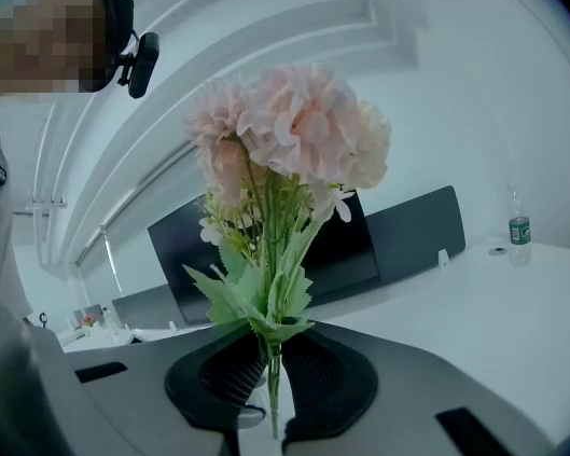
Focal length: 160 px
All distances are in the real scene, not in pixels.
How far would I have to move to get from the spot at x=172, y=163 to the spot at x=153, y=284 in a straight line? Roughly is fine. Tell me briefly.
Somewhere around 88 cm.
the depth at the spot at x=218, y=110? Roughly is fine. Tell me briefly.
About 7 cm.
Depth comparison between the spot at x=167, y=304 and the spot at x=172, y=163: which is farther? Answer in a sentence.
The more distant is the spot at x=172, y=163.
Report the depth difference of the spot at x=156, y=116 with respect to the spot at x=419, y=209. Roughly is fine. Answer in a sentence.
The spot at x=156, y=116 is 27 cm farther back.
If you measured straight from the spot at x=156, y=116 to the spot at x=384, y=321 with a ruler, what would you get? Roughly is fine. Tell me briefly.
Close to 140 cm.
